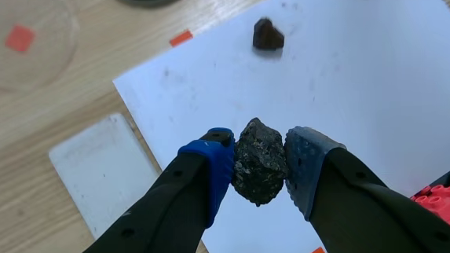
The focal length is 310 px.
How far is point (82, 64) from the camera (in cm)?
24.7
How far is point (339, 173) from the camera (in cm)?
10.1
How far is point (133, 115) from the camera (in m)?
0.245
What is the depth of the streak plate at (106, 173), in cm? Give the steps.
Actual size ≈ 6.0 cm
Opposite edges: (71, 195), (145, 153)
Size in the image = √((145 − 71)² + (195 − 153)²) = 85 px
Distance = focal length × actual size / size in the image = 310 × 6.0 / 85 = 21.9 cm
